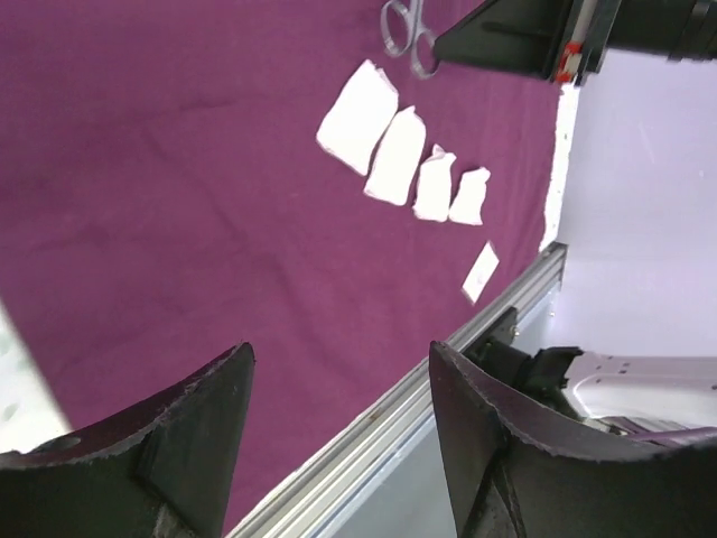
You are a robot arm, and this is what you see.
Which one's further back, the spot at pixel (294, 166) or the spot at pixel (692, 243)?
spot at pixel (692, 243)

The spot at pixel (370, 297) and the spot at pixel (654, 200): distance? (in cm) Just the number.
51.7

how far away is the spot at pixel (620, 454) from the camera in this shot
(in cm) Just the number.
5.3

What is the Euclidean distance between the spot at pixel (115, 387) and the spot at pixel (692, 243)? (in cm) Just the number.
74.6

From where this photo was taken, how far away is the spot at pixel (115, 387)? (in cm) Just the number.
23.9

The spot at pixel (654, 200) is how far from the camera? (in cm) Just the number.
64.7

